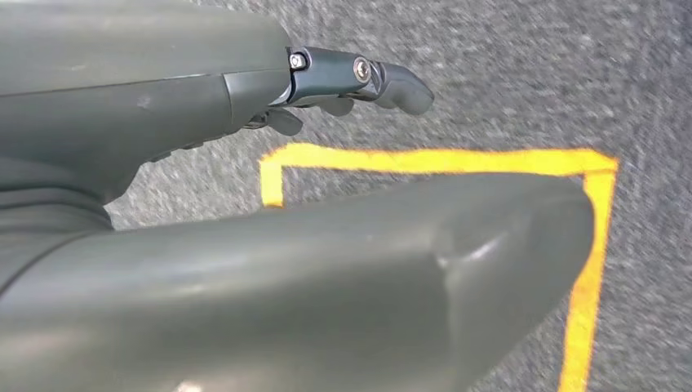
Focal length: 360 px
1. Along the viewing direction, how far away is pixel column 565, row 15? Use centimeters.
38.0
2. How long would a straight line from pixel column 565, row 15 to pixel column 492, row 80 be? Use centimeters.
9.6
3. Tell me how far into the scene pixel column 519, row 71 sits, measured from the camera. Use centimeters.
39.9
4. What's the distance between pixel column 626, row 213 and pixel column 567, row 42? Use centimeters.
20.6
5. How far is it from pixel column 360, row 34 over to pixel column 519, row 71? Use centimeters.
19.0
